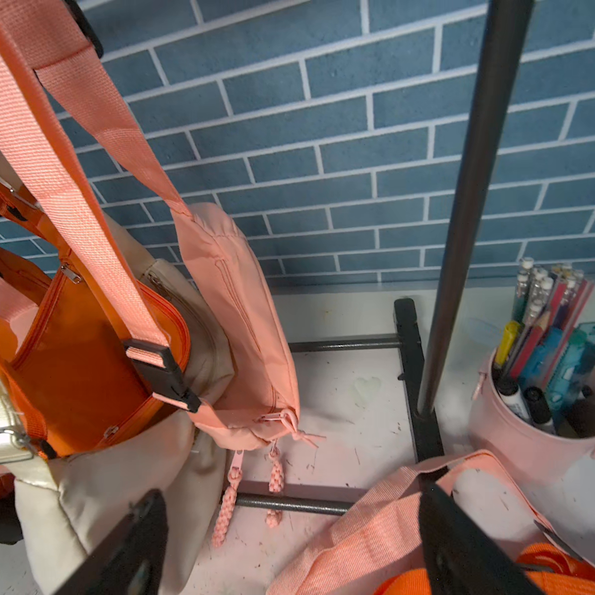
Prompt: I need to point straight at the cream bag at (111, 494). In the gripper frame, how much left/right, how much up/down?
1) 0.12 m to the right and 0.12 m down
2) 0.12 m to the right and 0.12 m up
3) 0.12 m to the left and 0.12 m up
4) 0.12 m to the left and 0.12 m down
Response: 4) 0.12 m to the left and 0.12 m down

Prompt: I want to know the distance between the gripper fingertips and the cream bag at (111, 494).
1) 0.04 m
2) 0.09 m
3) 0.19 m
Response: 3) 0.19 m

